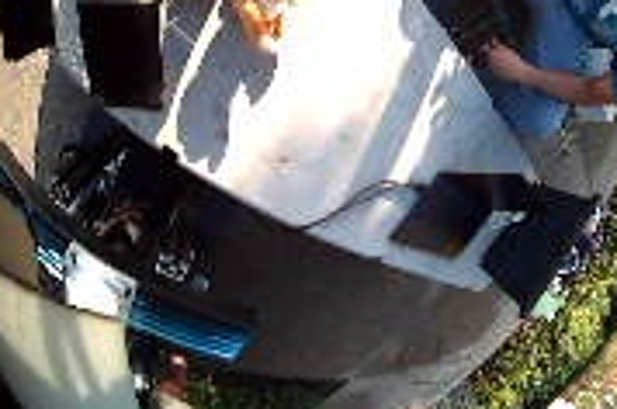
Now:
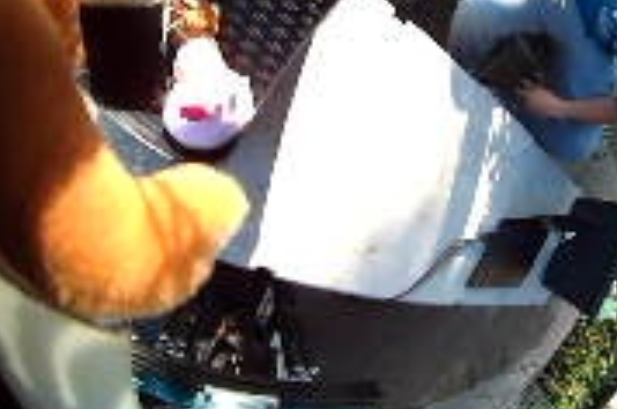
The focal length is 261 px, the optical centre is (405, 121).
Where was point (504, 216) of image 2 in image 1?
[442, 169]
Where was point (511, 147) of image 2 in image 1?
[461, 97]
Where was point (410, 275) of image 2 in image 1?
[325, 203]
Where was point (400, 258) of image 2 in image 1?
[314, 178]
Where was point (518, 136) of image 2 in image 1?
[471, 90]
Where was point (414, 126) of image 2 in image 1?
[351, 36]
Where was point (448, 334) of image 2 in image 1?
[382, 307]
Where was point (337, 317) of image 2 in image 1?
[266, 260]
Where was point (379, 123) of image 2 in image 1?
[313, 22]
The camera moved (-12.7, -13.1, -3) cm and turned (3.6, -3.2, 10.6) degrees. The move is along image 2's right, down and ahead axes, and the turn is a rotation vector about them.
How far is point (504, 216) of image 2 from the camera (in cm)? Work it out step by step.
Match in image 1: (442, 169)
Lens distortion: too large to triangulate
Estimated depth ≈ 74.9 cm
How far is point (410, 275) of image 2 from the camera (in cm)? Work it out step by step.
Match in image 1: (325, 203)
Lens distortion: too large to triangulate
Estimated depth ≈ 60.6 cm
